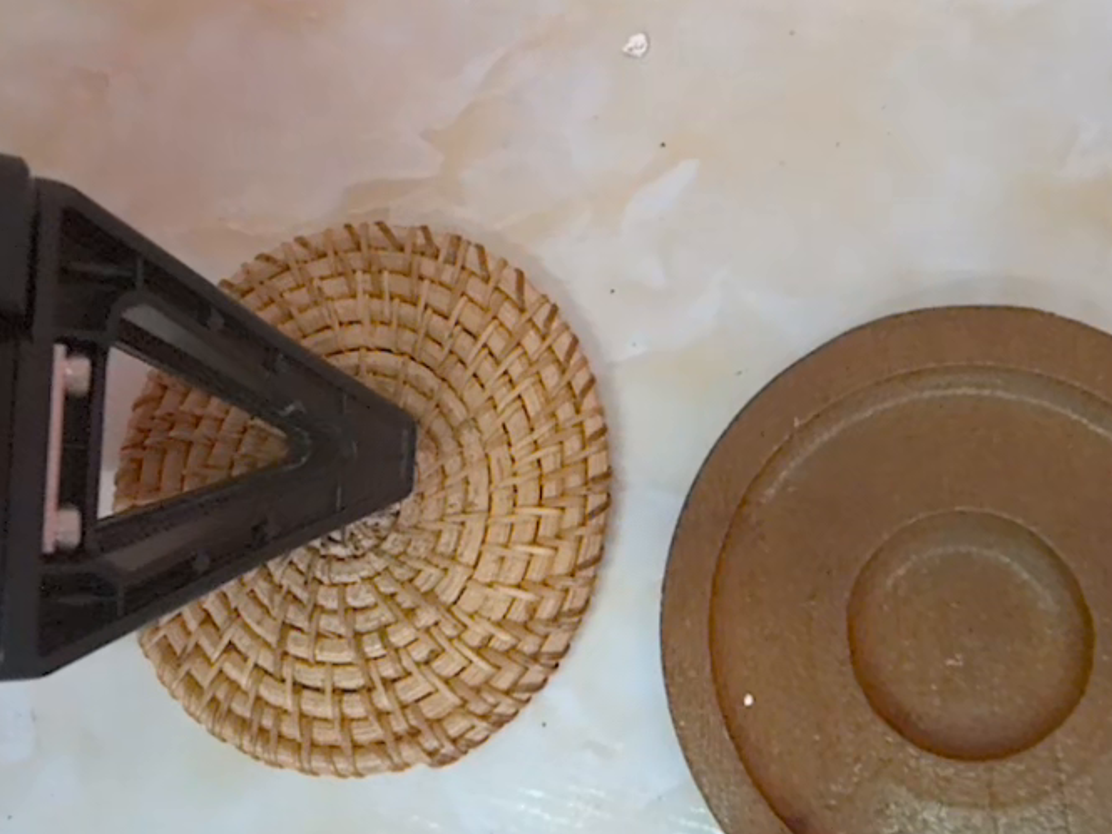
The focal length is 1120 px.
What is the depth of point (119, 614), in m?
0.18
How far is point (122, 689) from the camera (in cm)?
23.7
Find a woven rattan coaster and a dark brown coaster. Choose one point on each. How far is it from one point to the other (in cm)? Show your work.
Woven rattan coaster: at (440, 540), depth ≈ 22.3 cm
Dark brown coaster: at (990, 647), depth ≈ 19.8 cm
Offset in the image plane ≈ 10.0 cm
Depth offset = 22.3 - 19.8 = 2.5 cm
Distance = √(offset in the image plane² + depth offset²) = √(10.0² + 2.5²) = 10.3 cm
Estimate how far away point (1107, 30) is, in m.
0.22
